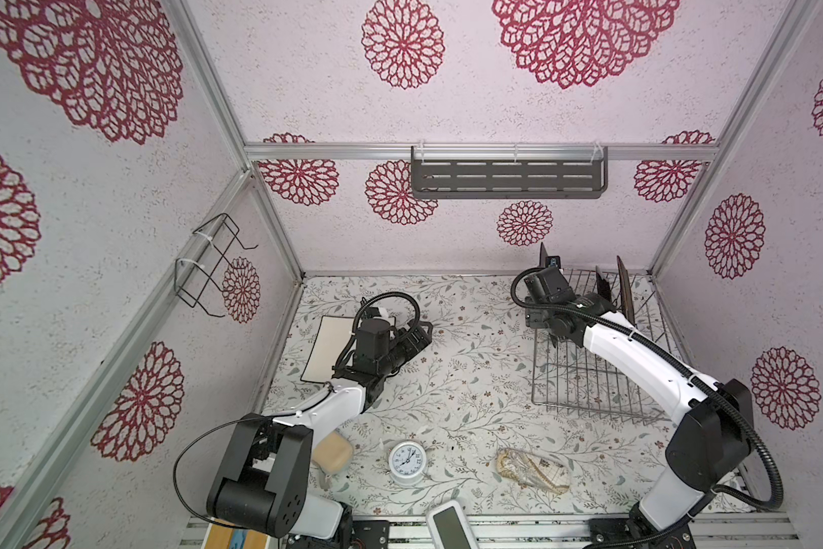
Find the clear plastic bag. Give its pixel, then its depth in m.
(529, 470), 0.817 m
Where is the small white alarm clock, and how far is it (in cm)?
(407, 462), 81.9 cm
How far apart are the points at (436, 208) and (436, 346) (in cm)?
40.0
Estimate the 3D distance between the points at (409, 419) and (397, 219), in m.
0.577
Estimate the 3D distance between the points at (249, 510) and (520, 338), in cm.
78.6
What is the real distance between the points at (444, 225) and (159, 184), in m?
0.677
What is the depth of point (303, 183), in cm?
102.7
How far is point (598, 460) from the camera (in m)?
0.863
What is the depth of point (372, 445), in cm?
88.5
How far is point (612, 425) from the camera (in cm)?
91.6
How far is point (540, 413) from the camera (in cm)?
93.4
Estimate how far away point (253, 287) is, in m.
1.026
